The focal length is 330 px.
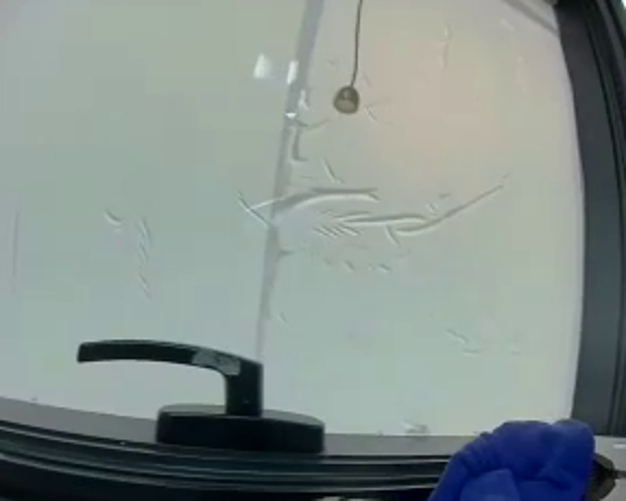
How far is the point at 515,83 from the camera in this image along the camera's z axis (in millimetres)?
407

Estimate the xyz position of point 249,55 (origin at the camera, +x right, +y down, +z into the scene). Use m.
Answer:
(-0.062, -0.194, 0.321)

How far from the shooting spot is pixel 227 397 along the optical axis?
205mm

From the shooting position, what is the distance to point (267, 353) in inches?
10.23

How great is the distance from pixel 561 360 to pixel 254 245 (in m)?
0.38

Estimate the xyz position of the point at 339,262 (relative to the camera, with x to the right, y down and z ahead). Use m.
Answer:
(0.023, 0.010, 0.291)

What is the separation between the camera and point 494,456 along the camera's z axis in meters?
0.16

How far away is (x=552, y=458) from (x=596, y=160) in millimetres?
437

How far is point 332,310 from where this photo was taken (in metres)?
0.28

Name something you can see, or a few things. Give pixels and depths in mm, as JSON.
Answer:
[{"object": "handle", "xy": [208, 358], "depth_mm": 204}]

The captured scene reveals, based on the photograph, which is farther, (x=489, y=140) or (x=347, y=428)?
(x=489, y=140)

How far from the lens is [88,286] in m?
0.24

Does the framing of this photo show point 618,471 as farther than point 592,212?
No

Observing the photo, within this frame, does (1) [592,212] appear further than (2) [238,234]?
Yes

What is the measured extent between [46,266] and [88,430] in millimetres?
141

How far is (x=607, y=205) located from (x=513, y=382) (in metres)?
0.27

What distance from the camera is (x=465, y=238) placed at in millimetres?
328

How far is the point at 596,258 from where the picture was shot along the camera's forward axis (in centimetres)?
35.0
